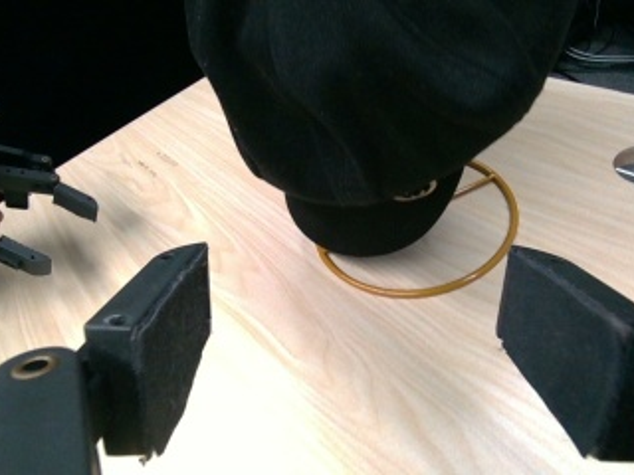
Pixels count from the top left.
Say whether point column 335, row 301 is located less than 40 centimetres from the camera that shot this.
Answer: Yes.
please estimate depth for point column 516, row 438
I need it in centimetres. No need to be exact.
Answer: 23 centimetres.
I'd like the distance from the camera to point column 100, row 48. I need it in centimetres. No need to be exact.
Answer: 106 centimetres.
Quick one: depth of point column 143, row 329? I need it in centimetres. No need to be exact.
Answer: 7 centimetres.
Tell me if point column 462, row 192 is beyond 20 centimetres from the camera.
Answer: Yes.
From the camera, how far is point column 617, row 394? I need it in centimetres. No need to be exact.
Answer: 7 centimetres.
